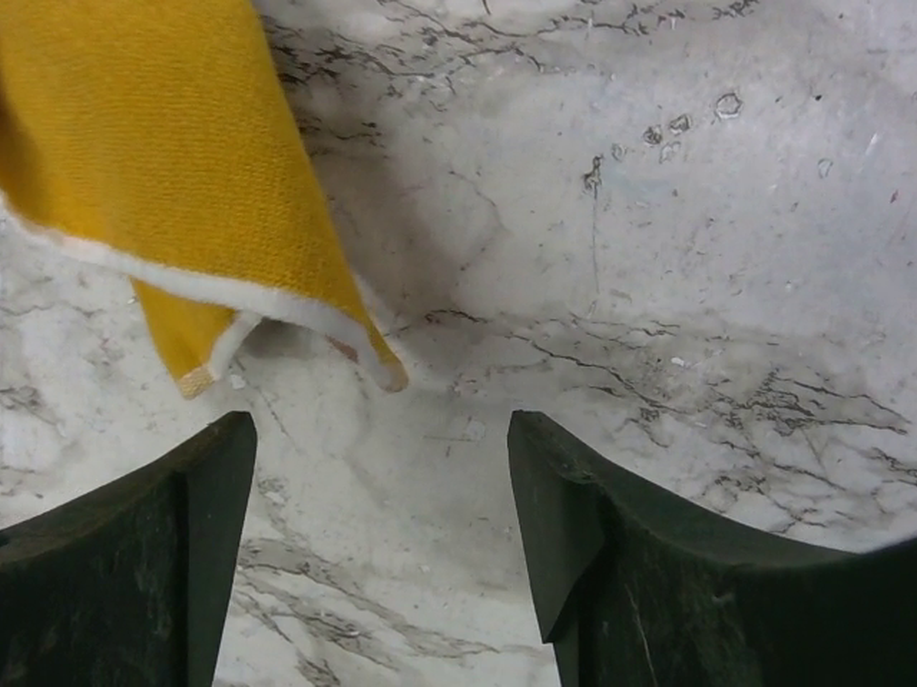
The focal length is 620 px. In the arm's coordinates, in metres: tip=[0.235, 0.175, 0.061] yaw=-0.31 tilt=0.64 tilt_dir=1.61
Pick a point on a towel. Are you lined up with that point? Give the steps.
Towel: pixel (105, 103)
Where the gripper would land, going straight down: (427, 364)
Offset right in the image ≈ -0.062 m
Offset up in the image ≈ 0.073 m
Image right, in the arm's axes = (cos(yaw), sin(yaw)) = (cos(-0.31), sin(-0.31)) = (0.952, -0.305)
Image up, in the arm's axes = (-sin(yaw), cos(yaw)) = (0.305, 0.952)
Move = offset right * image right + offset up * image up = -0.062 * (0.952, -0.305) + 0.073 * (0.305, 0.952) = (-0.037, 0.088) m
Goal = tip + move = (0.235, 0.175) + (-0.037, 0.088) = (0.198, 0.263) m
Length of the move = sqrt((-0.037)^2 + 0.088^2) = 0.095 m
Lined up (within 0.02 m)? 0.095 >= 0.02, so no
